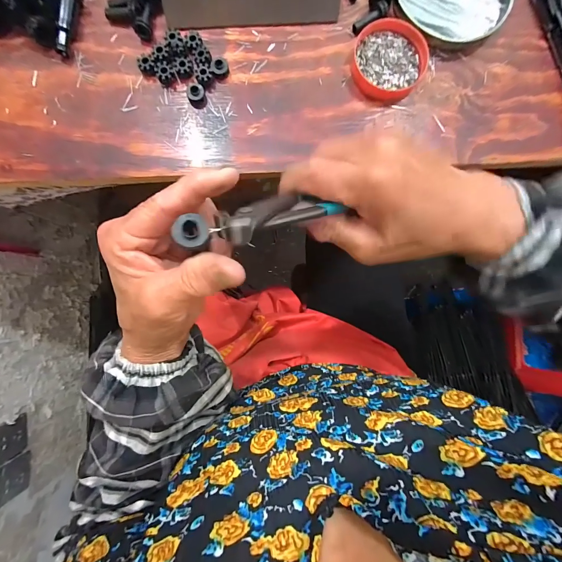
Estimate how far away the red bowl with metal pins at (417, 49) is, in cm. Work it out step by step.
Endpoints: (390, 17), (390, 104)
Physical size ≈ 9.5 cm
Size in pixels = 104 − 17 = 87 px
Focal length ≈ 290 px
Distance = focal length × physical size ÷ size in pixels = 290 × 9.5 ÷ 87 = 31.7 cm
